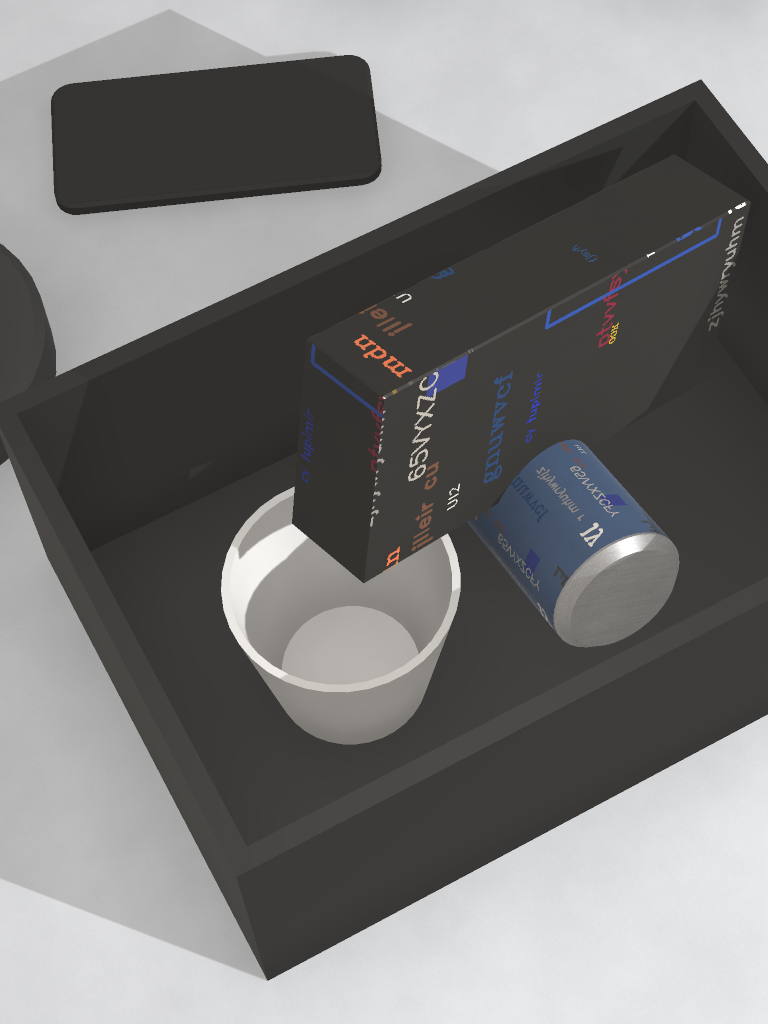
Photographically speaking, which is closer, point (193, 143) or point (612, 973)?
point (612, 973)

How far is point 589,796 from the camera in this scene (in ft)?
2.62

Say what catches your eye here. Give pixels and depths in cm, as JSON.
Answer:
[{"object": "phone", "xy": [214, 135], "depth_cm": 96.0}]

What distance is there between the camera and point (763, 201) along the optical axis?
804mm

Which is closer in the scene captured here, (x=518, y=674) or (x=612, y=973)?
(x=612, y=973)

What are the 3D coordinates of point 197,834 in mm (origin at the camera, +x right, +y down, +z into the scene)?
(-68, 117, 775)

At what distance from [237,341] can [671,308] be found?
0.16 meters

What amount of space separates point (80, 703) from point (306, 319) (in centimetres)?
17.7

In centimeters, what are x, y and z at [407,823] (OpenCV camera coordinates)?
(0.8, 10.5, 72.0)

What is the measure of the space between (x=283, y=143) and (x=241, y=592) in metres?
0.26

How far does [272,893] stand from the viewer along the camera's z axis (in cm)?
70.9

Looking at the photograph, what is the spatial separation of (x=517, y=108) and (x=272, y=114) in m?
0.11

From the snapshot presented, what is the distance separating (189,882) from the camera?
804mm

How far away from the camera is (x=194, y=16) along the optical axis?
1003mm

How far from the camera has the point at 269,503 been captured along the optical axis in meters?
0.78

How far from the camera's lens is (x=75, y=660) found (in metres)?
0.85

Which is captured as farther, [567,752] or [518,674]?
[518,674]

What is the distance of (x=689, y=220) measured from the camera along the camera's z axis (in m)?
0.78
